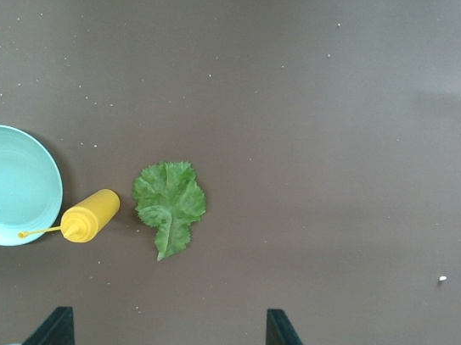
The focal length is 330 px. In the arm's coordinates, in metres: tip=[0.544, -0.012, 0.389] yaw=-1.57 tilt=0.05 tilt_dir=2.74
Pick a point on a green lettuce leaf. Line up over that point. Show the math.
Green lettuce leaf: at (167, 193)
Spot straight below the gripper: (191, 195)
Offset right in the image ≈ -0.039 m
Offset up in the image ≈ 0.003 m
Image right, in the arm's axes = (cos(yaw), sin(yaw)) = (cos(-1.57), sin(-1.57)) = (0.001, -1.000)
Image up, in the arm's axes = (-sin(yaw), cos(yaw)) = (1.000, 0.001)
Move = offset right × image right + offset up × image up = -0.039 × (0.001, -1.000) + 0.003 × (1.000, 0.001) = (0.003, 0.039) m
New position = tip + move = (0.544, -0.012) + (0.003, 0.039) = (0.547, 0.027) m
Distance to move = √(0.003² + 0.039²) = 0.039 m
Lined up already (within 0.02 m)? 0.039 ≥ 0.02, so no
